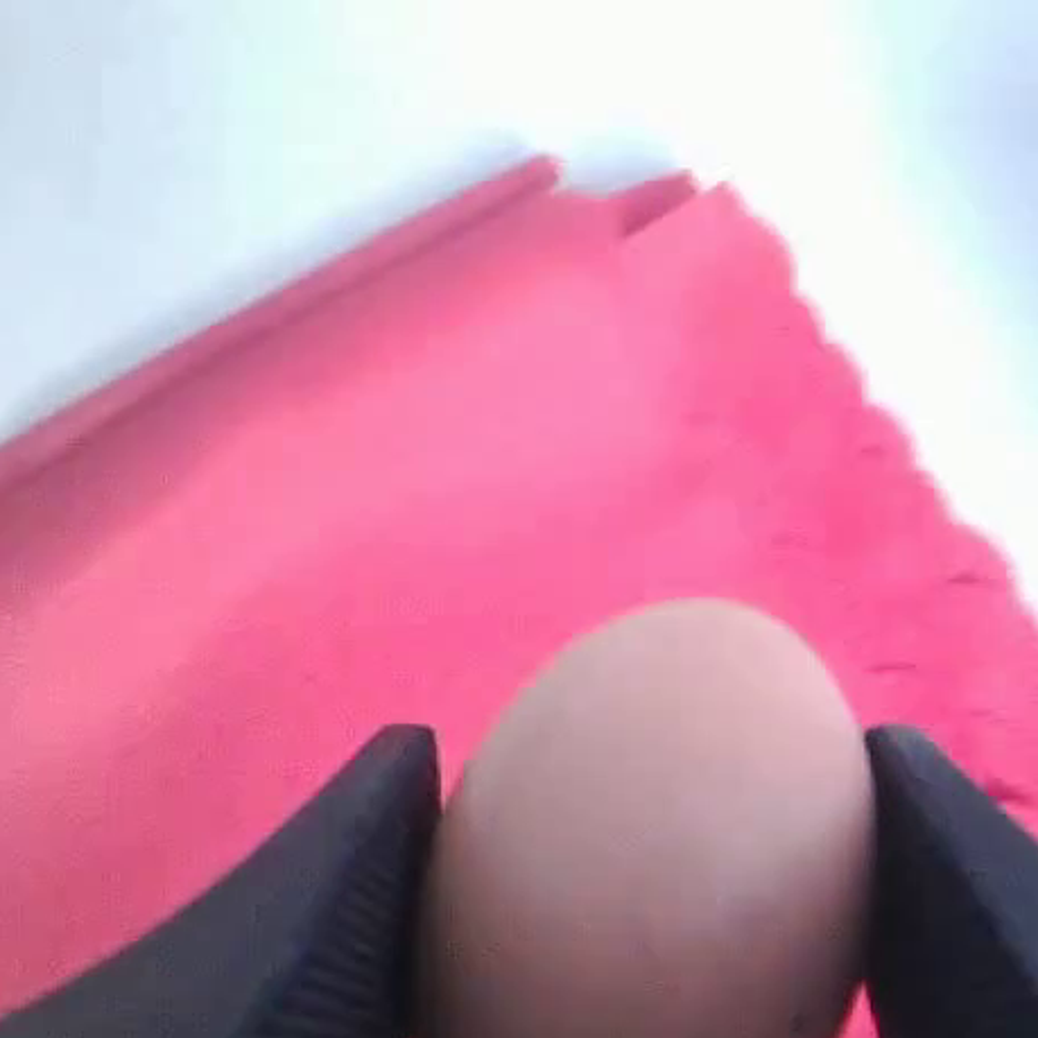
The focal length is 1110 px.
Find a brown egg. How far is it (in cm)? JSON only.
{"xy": [652, 871], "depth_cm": 8.9}
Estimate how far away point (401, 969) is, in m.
0.102
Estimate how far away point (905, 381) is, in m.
0.295
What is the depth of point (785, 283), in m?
0.276
